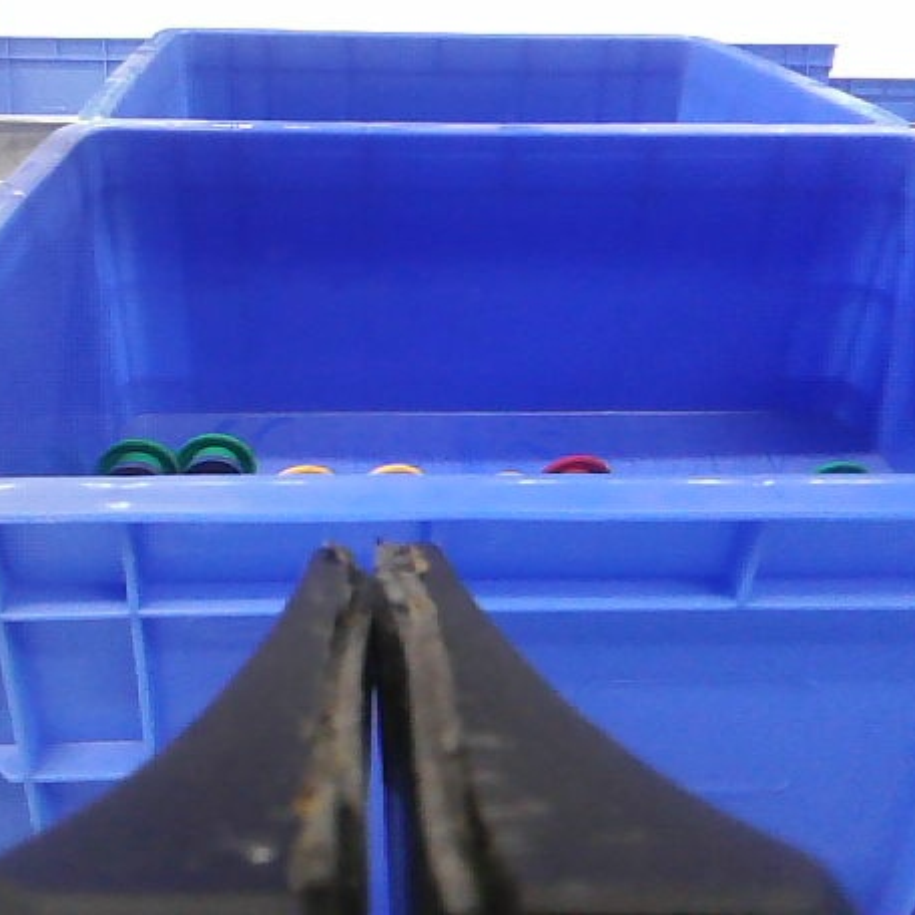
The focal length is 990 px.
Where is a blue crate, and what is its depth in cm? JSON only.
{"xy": [191, 73], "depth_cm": 74.8}
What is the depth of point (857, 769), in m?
0.250
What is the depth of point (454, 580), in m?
0.103
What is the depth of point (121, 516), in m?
0.194
